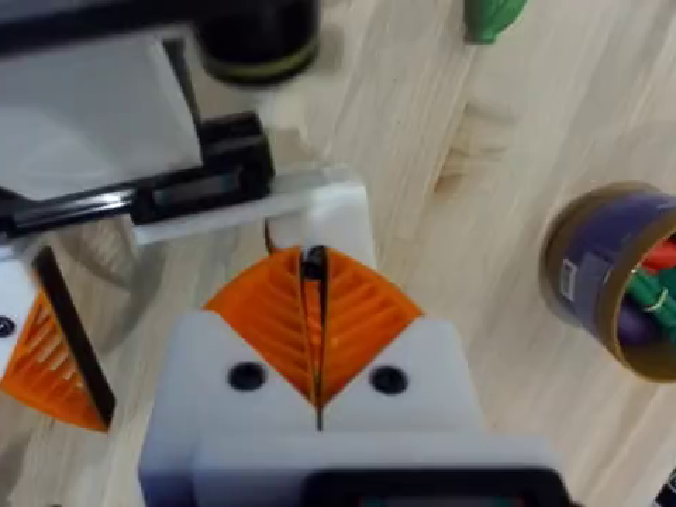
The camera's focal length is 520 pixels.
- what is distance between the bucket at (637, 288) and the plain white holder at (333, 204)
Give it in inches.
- approx. 11.9 inches
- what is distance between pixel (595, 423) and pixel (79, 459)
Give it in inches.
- approx. 19.8 inches
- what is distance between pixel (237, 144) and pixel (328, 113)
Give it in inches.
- approx. 8.2 inches
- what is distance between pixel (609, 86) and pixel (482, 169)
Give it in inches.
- approx. 4.6 inches
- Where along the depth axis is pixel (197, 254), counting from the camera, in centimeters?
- approx. 38.6 centimeters
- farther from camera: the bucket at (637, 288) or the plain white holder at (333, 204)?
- the bucket
